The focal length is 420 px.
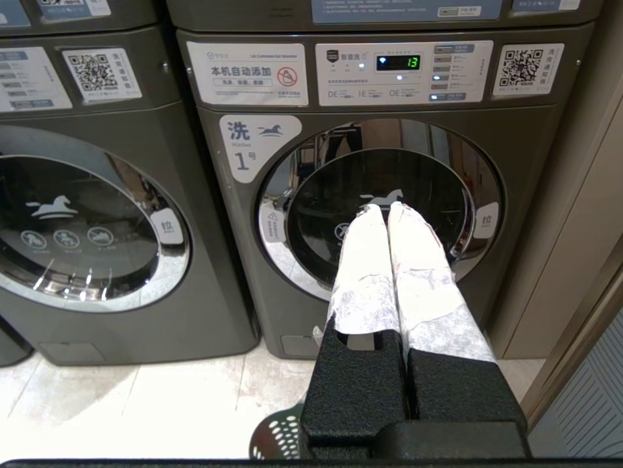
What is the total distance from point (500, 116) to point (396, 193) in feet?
0.817

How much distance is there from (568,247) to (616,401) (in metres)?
0.480

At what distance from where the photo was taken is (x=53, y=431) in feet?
4.196

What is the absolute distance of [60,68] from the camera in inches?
28.98

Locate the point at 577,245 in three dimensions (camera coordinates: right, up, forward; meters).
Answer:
(0.616, -0.026, 0.930)

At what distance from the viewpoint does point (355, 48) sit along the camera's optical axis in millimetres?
659

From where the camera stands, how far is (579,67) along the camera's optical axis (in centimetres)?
68.2

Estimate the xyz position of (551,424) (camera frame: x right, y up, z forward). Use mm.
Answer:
(432, -344, 722)

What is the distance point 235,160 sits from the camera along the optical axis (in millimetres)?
834

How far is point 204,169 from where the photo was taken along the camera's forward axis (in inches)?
36.36

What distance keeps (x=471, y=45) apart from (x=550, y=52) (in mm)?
137

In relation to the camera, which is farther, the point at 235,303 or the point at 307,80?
the point at 235,303

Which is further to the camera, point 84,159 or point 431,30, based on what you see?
point 84,159

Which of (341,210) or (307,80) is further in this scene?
(341,210)

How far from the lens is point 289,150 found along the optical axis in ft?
2.648

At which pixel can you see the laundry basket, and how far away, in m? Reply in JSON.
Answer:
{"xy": [276, 438], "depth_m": 0.914}

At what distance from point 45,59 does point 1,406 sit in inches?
44.34

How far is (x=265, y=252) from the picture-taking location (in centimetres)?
101.1
